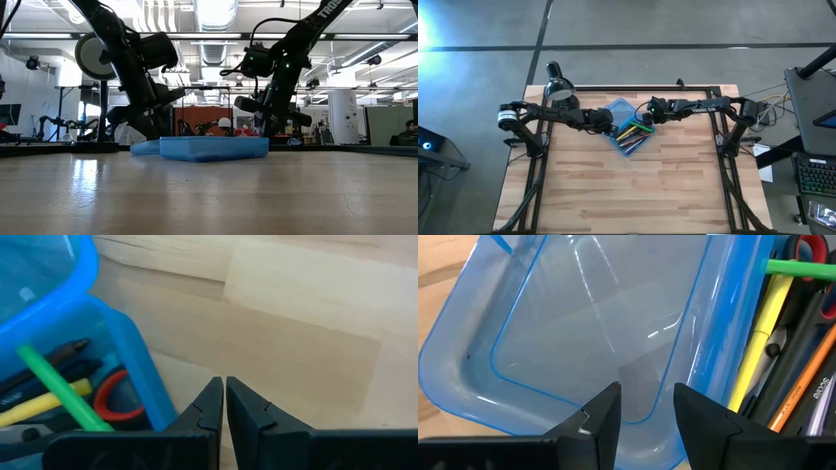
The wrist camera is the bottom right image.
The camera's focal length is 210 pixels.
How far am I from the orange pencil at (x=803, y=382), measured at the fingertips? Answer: about 14.1 centimetres
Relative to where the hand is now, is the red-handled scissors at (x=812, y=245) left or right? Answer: right
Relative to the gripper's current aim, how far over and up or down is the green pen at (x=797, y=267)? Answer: right: 11.6 centimetres, up: 6.3 centimetres
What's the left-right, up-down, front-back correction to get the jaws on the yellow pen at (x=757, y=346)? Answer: right: 8.6 centimetres, up: 0.7 centimetres, forward: 5.4 centimetres
